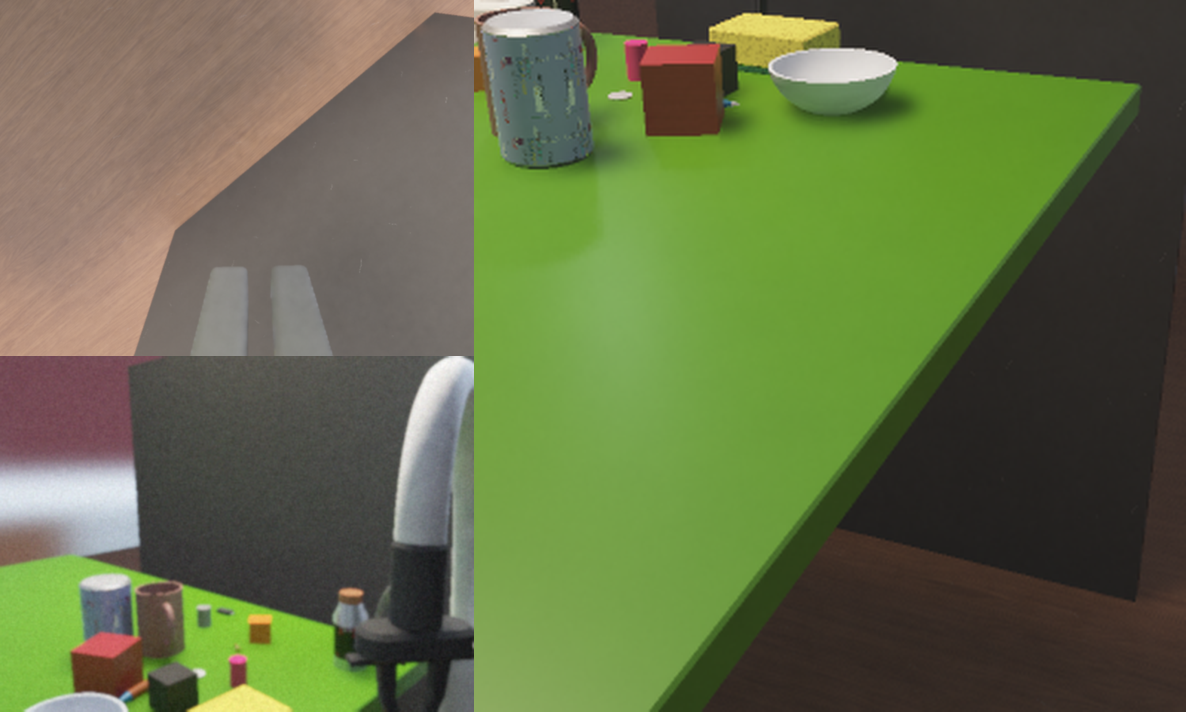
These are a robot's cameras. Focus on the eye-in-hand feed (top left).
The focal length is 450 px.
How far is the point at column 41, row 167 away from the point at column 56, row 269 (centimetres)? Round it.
roughly 27 cm
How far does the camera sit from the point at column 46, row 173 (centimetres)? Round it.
102 cm from the camera.
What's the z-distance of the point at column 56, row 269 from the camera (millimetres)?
Its depth is about 1124 mm.
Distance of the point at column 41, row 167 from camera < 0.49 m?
Nope
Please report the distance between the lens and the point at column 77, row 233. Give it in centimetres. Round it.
About 108 cm.
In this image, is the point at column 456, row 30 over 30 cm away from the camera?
Yep
